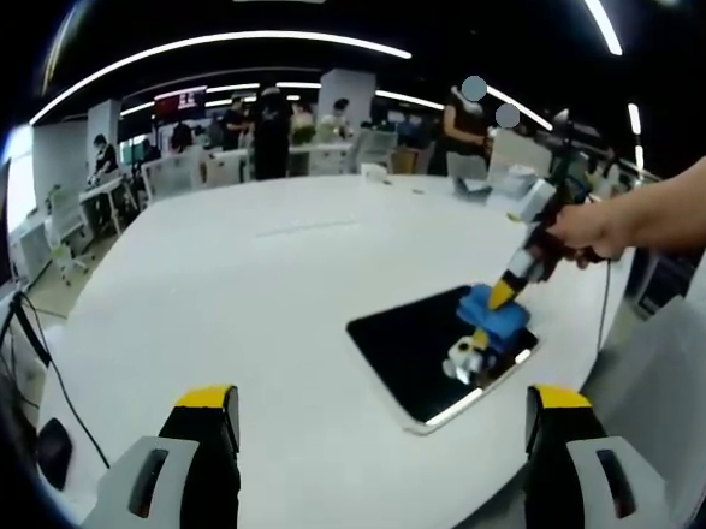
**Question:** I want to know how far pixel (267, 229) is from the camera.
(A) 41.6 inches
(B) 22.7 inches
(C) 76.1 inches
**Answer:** B

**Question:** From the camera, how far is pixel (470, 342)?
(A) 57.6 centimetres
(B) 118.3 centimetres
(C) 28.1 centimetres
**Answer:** C

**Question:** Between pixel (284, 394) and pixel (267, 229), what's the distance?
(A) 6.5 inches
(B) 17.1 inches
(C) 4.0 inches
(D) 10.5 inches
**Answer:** B

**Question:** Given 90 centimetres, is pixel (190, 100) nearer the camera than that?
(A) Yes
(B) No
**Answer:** B

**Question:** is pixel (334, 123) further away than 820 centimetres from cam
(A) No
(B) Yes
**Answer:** A

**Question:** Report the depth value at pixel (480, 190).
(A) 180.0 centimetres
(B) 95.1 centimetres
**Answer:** B

